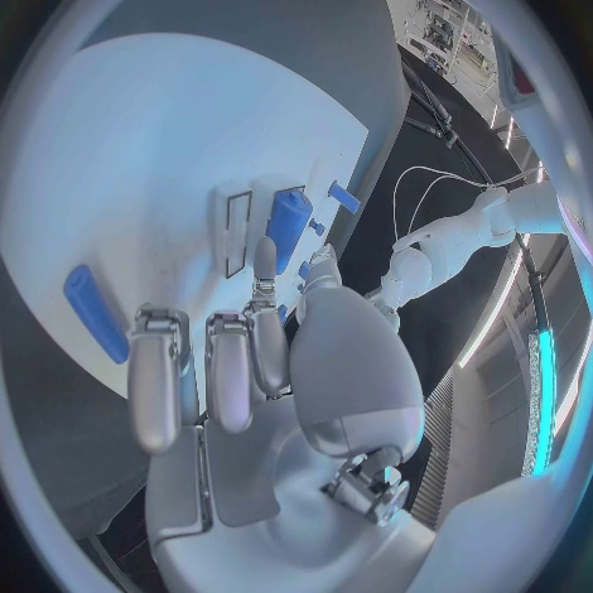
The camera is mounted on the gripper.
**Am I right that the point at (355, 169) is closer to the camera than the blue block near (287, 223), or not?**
no

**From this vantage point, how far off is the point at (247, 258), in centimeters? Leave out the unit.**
13.2

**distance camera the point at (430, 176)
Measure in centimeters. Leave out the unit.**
45.5

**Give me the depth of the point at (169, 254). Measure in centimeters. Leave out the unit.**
8.0

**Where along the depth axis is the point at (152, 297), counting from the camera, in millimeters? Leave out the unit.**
81

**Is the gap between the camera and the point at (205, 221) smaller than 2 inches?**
no

